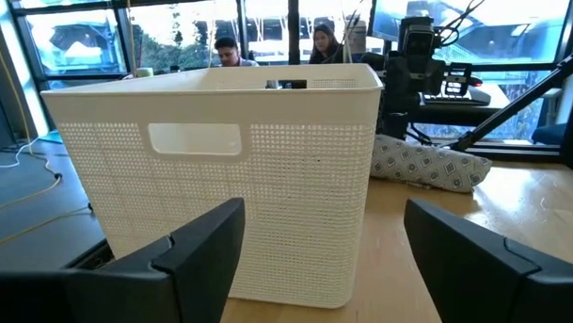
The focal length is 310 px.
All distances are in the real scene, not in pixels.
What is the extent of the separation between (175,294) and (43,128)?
15.631 ft

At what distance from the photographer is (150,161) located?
0.284 metres

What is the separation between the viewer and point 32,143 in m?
3.683

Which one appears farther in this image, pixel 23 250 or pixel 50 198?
pixel 50 198

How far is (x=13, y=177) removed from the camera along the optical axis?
3001 mm

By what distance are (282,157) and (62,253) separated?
210.1cm

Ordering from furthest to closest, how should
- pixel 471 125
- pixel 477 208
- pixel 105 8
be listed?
1. pixel 105 8
2. pixel 471 125
3. pixel 477 208

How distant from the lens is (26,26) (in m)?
3.672

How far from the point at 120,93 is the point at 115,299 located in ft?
0.843

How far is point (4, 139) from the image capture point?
347.5 cm

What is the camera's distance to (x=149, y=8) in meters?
3.385

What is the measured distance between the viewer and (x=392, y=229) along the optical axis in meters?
0.440

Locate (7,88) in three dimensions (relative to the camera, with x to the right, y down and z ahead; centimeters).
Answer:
(-310.9, -81.7, 345.7)

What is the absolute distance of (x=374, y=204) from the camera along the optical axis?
0.515 m

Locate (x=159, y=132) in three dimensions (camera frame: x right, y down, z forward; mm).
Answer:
(-128, -29, 311)

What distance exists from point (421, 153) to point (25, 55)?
4.680 meters

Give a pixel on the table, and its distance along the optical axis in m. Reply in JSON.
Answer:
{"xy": [401, 251], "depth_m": 0.389}

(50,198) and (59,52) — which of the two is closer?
(50,198)
